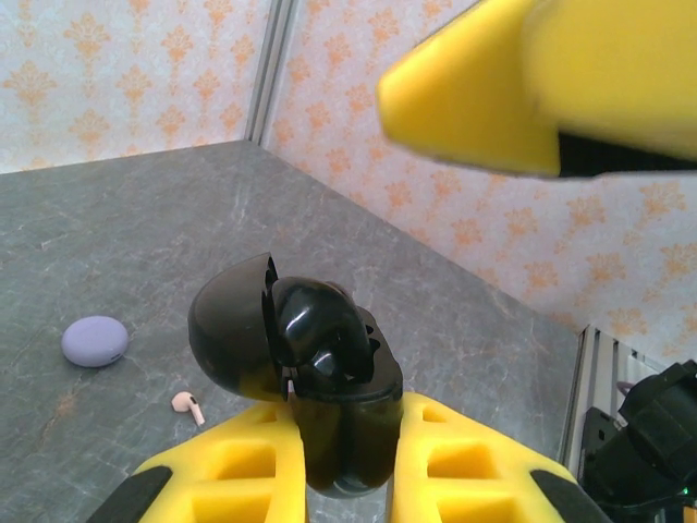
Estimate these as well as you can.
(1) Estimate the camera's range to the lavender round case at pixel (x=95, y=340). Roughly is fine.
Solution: 0.35 metres
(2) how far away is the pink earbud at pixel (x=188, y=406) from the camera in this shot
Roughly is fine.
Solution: 0.35 metres
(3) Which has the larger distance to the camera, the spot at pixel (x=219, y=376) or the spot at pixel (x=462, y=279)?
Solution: the spot at pixel (x=462, y=279)
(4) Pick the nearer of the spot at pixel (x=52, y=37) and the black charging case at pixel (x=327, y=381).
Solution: the black charging case at pixel (x=327, y=381)
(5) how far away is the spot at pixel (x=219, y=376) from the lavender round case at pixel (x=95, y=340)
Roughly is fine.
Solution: 0.34 metres
